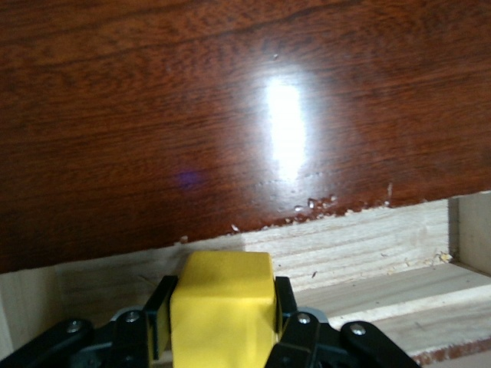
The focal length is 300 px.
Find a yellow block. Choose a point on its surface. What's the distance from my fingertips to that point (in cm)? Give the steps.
Where the fingertips would meet: at (227, 293), depth: about 16.4 cm
Yellow block: at (224, 297), depth: about 13.1 cm
Forward = object depth - fingertip depth = 13.1 - 16.4 = -3.3 cm
Right of the fingertips: about 0.1 cm
Down from the fingertips: about -1.0 cm
Total distance = sqrt(forward^2 + right^2 + down^2) = sqrt((-3.3)^2 + 0.1^2 + (-1.0)^2) = 3.4 cm
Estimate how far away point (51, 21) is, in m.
0.105
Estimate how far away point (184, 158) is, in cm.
11.4
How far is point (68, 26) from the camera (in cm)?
10.6
